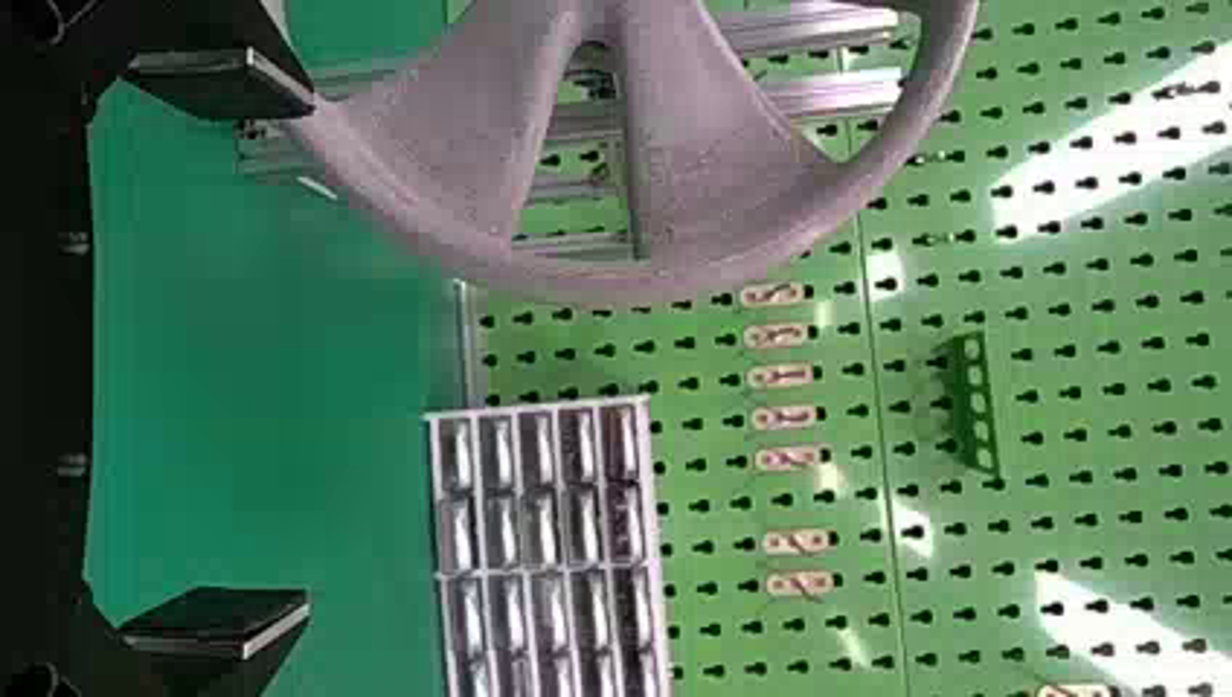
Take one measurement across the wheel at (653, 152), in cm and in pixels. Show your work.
Actual size ≈ 21.9 cm
Opposite edges: (309, 152), (913, 152)
Apparent size = 913 - 309 = 604 px
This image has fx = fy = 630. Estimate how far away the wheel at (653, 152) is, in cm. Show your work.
Distance from the camera = focal length * actual size / apparent size = 630 * 21.9 / 604 = 22.8 cm
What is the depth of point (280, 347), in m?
0.42
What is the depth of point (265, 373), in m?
0.41
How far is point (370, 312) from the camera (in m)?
0.56
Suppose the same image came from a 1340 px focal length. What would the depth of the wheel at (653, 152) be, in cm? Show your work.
Distance from the camera = focal length * actual size / apparent size = 1340 * 21.9 / 604 = 48.6 cm
